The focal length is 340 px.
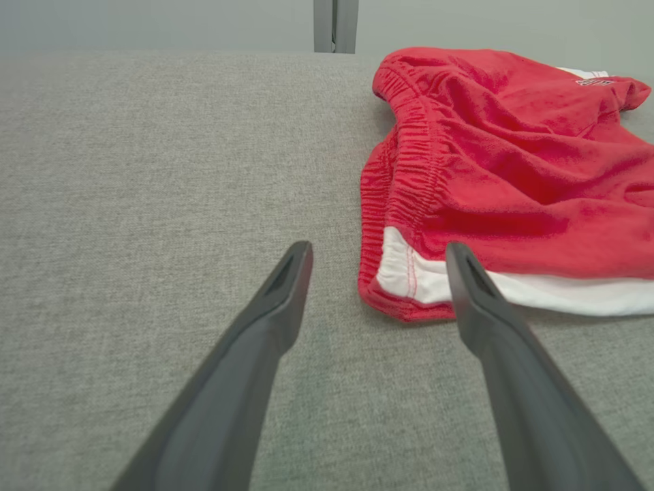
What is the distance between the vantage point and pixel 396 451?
0.110 m

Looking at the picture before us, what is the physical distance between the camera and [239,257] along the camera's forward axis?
152 millimetres

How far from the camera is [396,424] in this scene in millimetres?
114

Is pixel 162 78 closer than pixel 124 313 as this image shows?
No

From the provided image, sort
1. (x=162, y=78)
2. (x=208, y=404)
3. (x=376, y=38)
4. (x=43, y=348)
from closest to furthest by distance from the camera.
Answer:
1. (x=208, y=404)
2. (x=43, y=348)
3. (x=162, y=78)
4. (x=376, y=38)

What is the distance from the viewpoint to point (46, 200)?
0.172 metres

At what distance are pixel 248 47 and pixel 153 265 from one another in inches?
22.09

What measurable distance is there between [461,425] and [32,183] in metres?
0.228

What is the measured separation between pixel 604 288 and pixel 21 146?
0.320 meters

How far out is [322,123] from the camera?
0.223 m

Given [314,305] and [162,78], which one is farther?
[162,78]

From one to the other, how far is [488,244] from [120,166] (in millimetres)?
194

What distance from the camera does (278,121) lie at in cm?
22.2

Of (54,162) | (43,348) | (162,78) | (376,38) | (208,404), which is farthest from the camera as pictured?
(376,38)

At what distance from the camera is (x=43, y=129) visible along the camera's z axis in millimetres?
211

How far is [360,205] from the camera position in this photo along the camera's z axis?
0.173 metres

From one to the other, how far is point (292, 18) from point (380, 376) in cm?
62.4

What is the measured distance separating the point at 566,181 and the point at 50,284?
0.792 feet

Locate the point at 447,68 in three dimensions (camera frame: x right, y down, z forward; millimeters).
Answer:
(66, -97, 171)

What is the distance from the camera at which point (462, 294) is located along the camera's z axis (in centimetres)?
8.5

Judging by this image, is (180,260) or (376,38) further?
(376,38)

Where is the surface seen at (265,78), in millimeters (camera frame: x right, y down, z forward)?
(-49, -135, 270)

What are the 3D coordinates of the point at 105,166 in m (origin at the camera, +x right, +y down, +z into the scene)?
(-0.117, -0.042, 0.188)
